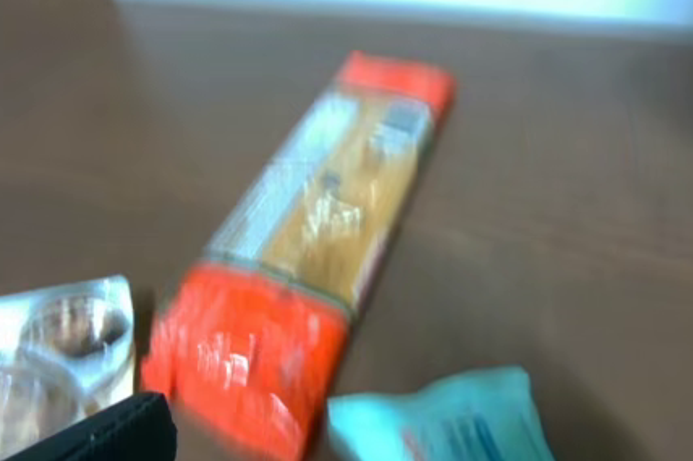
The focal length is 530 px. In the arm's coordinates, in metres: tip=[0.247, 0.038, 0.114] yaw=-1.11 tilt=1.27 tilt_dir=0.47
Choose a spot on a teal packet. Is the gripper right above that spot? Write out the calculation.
Teal packet: pixel (459, 448)
Where the gripper would land: below the picture
Error right in the picture ≈ 0.014 m
Error up in the picture ≈ 0.037 m
Picture right, in the arm's axes = (cos(yaw), sin(yaw)) = (cos(-1.11), sin(-1.11)) = (0.445, -0.896)
Picture up, in the arm's axes = (-sin(yaw), cos(yaw)) = (0.896, 0.445)
Move = error right · picture right + error up · picture up = 0.014 · (0.445, -0.896) + 0.037 · (0.896, 0.445) = (0.039, 0.004) m
Goal = tip + move = (0.247, 0.038) + (0.039, 0.004) = (0.286, 0.042) m
Distance to move = √(0.039² + 0.004²) = 0.039 m
Lined up (within 0.02 m)? 0.039 ≥ 0.02, so no
